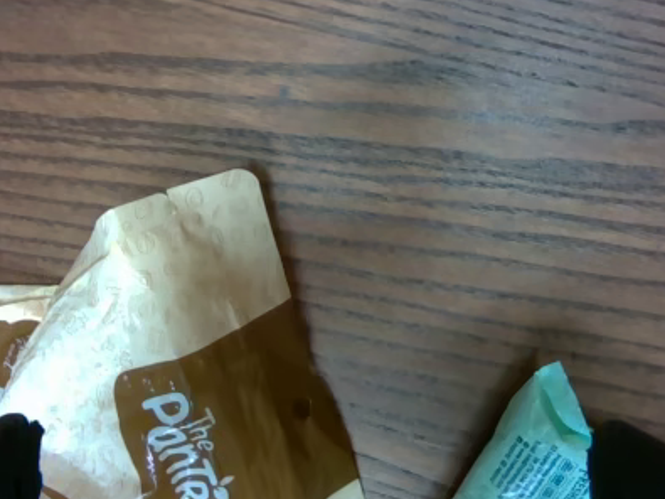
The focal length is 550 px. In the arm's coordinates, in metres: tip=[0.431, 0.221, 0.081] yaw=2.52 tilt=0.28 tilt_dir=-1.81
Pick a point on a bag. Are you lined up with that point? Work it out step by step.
Bag: at (174, 375)
Where the gripper would land: (357, 308)
Error right in the picture ≈ -0.050 m
Error up in the picture ≈ -0.011 m
Picture right, in the arm's axes = (cos(yaw), sin(yaw)) = (cos(2.52), sin(2.52)) = (-0.813, 0.582)
Picture up, in the arm's axes = (-sin(yaw), cos(yaw)) = (-0.582, -0.813)
Move = error right × picture right + error up × picture up = -0.050 × (-0.813, 0.582) + (-0.011) × (-0.582, -0.813) = (0.047, -0.020) m
New position = tip + move = (0.431, 0.221) + (0.047, -0.020) = (0.478, 0.201) m
Distance to move = √(0.047² + (-0.020)²) = 0.051 m
Lined up (within 0.02 m)? 0.051 ≥ 0.02, so no
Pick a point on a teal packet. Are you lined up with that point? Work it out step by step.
Teal packet: at (536, 469)
Where the gripper would land: (357, 308)
Error right in the picture ≈ 0.053 m
Error up in the picture ≈ -0.038 m
Picture right, in the arm's axes = (cos(yaw), sin(yaw)) = (cos(2.52), sin(2.52)) = (-0.813, 0.582)
Picture up, in the arm's axes = (-sin(yaw), cos(yaw)) = (-0.582, -0.813)
Move = error right × picture right + error up × picture up = 0.053 × (-0.813, 0.582) + (-0.038) × (-0.582, -0.813) = (-0.021, 0.062) m
New position = tip + move = (0.431, 0.221) + (-0.021, 0.062) = (0.410, 0.283) m
Distance to move = √((-0.021)² + 0.062²) = 0.065 m
Lined up (within 0.02 m)? 0.065 ≥ 0.02, so no
